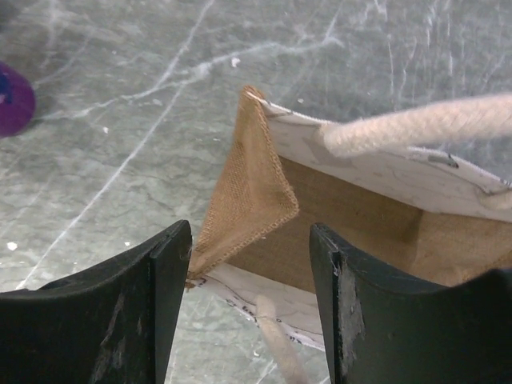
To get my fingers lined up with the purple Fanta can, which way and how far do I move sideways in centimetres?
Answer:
left by 19.8
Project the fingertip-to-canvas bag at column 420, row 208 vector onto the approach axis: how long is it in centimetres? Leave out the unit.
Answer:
10.5
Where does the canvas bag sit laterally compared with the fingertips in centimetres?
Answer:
right by 16.3
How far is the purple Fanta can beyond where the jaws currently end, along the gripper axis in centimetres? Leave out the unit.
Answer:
14.0
